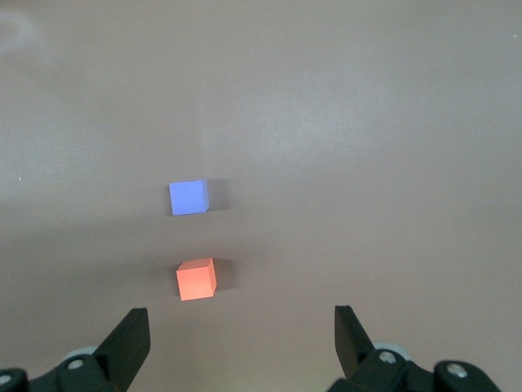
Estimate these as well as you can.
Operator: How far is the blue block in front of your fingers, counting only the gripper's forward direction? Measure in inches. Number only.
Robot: 16.5
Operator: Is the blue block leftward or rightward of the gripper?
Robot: left
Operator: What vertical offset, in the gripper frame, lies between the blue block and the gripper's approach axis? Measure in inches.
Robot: 0.6 up
